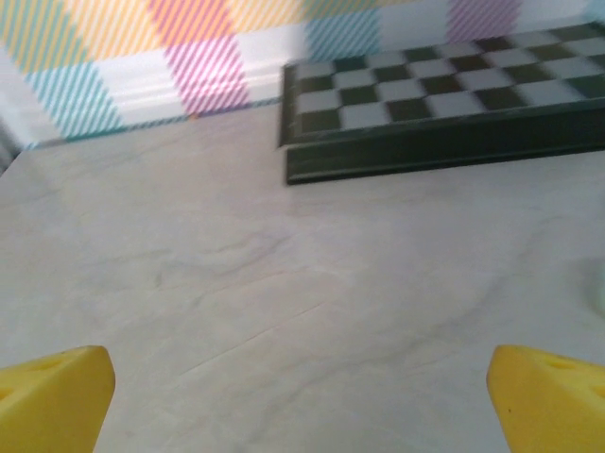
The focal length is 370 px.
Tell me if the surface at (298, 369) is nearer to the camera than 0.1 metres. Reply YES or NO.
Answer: NO.
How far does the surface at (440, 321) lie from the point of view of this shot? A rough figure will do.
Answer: 23 centimetres.
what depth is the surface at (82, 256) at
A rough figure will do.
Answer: 31 centimetres.
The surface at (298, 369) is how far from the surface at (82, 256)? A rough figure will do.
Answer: 22 centimetres.
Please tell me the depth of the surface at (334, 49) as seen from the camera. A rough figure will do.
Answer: 47 centimetres.
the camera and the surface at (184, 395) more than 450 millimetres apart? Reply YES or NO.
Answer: NO.
